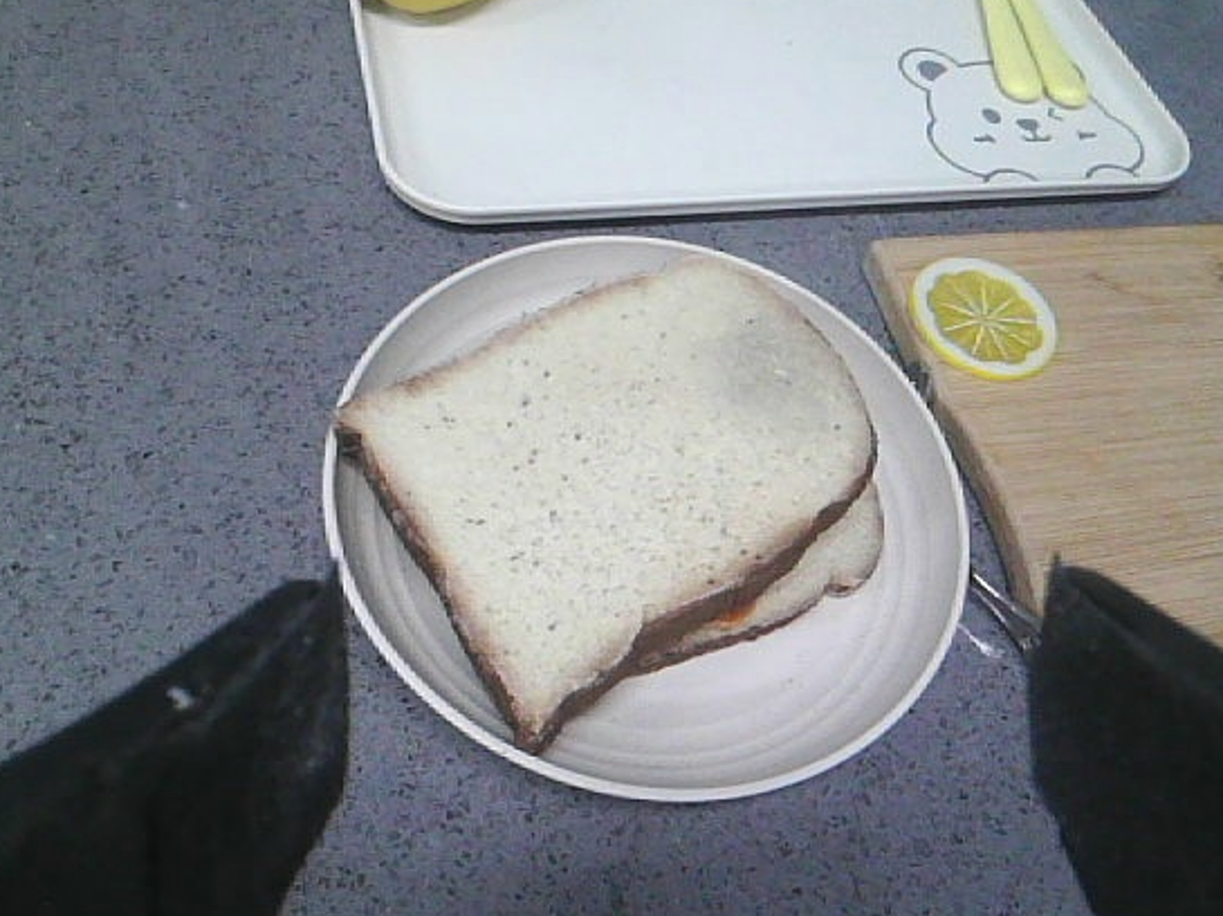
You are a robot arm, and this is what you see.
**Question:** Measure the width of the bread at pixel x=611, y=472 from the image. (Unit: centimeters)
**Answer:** 14.0 centimeters.

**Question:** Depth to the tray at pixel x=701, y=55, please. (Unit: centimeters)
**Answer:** 51.3 centimeters.

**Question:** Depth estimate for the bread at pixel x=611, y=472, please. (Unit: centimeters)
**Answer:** 31.0 centimeters.

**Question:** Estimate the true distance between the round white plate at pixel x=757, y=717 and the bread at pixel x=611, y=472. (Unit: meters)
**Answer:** 0.084 meters.

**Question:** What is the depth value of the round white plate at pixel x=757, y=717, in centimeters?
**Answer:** 32.2 centimeters.

